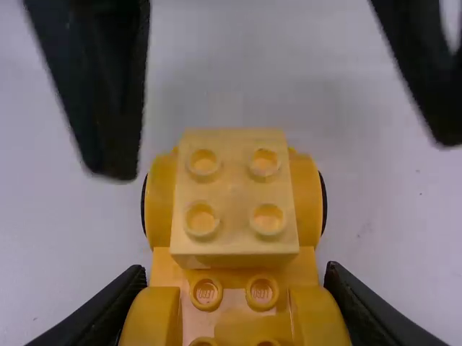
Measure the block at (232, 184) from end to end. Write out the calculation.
Real size ≈ 4.1 cm
Opposite edges: (232, 129), (234, 267)
Size in pixels = √((234 − 232)² + (267 − 129)²) = 138 px
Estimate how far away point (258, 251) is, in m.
0.071
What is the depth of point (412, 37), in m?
0.064
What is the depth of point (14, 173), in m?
0.133
